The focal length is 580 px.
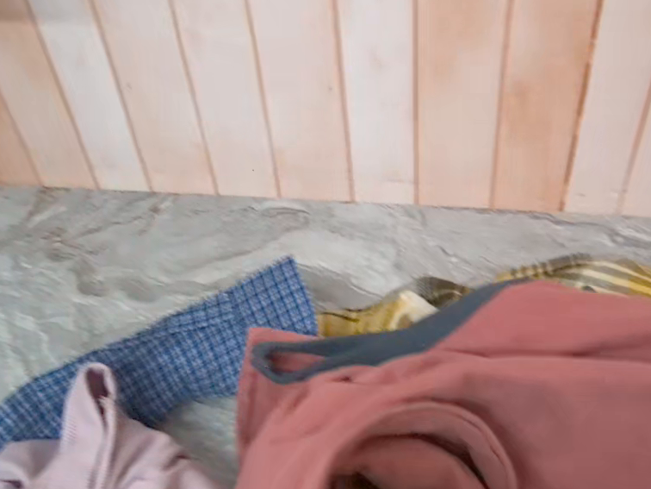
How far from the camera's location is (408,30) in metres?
0.47

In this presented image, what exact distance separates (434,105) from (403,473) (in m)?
0.35

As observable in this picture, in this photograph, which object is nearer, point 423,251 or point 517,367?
point 517,367

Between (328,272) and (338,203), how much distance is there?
0.09m

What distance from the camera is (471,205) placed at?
53.3 centimetres

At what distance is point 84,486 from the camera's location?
11.57 inches

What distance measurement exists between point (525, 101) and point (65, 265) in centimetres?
42.2

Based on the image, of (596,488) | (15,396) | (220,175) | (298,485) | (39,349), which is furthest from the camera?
(220,175)

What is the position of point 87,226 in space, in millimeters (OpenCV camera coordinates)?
(-227, -12, 590)

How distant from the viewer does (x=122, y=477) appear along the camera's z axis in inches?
11.86

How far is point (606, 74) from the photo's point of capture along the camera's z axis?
44.1 cm

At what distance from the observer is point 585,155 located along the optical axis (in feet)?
1.56

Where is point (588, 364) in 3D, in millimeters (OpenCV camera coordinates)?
(84, 36, 173)

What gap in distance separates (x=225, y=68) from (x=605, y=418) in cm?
44.5

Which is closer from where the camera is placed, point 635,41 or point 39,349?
point 635,41

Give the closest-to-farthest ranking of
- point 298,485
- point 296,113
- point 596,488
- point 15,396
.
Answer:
point 298,485 < point 596,488 < point 15,396 < point 296,113

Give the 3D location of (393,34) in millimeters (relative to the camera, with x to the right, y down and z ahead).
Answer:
(56, -152, 478)

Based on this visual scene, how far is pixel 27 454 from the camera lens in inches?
12.90

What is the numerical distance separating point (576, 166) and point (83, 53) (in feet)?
1.48

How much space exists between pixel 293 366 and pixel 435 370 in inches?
5.56

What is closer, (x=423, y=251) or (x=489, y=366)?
(x=489, y=366)

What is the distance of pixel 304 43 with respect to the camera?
50.4 cm

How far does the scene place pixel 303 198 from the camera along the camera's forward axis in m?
0.59
